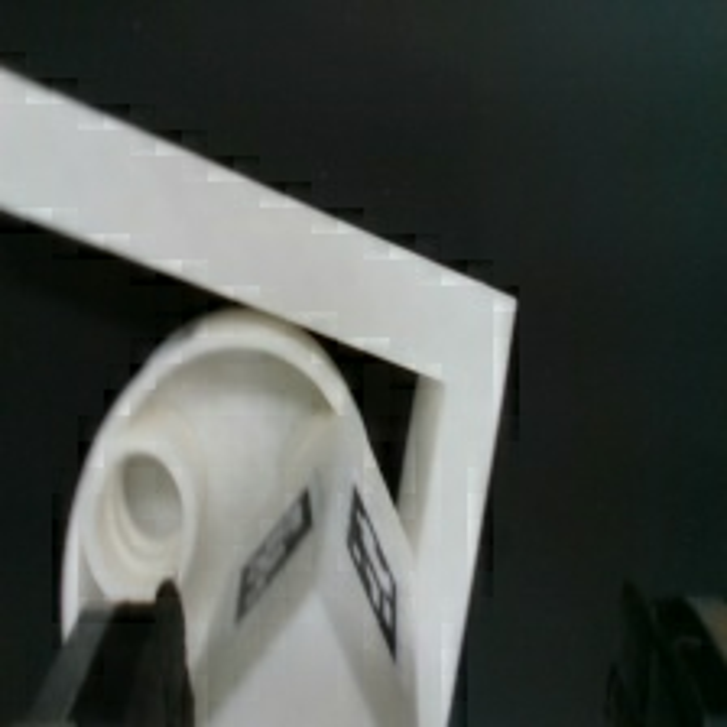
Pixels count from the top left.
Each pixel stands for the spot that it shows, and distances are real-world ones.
**How far would I have to move to get from the spot at (x=17, y=108) to the spot at (x=666, y=546) in a straight line? Use a full sentence.**
The straight-line distance between the spot at (x=17, y=108) and the spot at (x=666, y=546) is 251 mm.

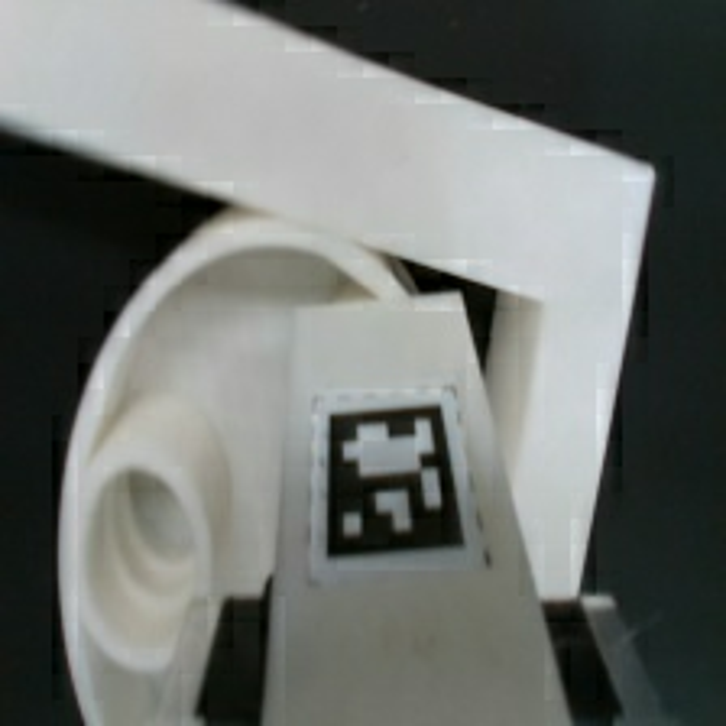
**How far would I have to move to get from the spot at (x=147, y=400) to the spot at (x=264, y=335) in a straight line? Use a full sentence.**
The straight-line distance between the spot at (x=147, y=400) and the spot at (x=264, y=335) is 29 mm.

